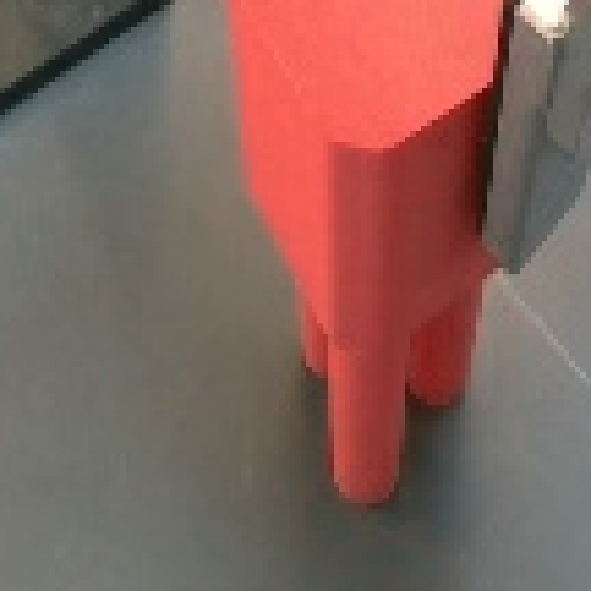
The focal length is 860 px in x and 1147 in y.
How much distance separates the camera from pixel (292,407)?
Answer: It's roughly 20.9 centimeters from the lens.
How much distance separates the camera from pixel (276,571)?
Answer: It's roughly 19.3 centimeters from the lens.
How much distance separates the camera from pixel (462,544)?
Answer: It's roughly 19.2 centimeters from the lens.
